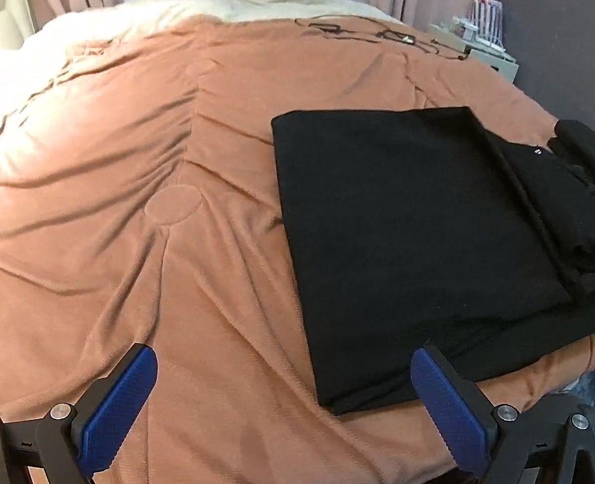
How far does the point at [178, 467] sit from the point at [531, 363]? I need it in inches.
About 9.4in.
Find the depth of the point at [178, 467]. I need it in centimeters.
About 12.6cm.
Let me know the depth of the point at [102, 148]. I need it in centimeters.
About 30.2cm.
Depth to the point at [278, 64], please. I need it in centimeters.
About 46.0cm.
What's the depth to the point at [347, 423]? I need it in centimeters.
About 15.3cm.
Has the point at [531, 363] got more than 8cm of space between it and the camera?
Yep.
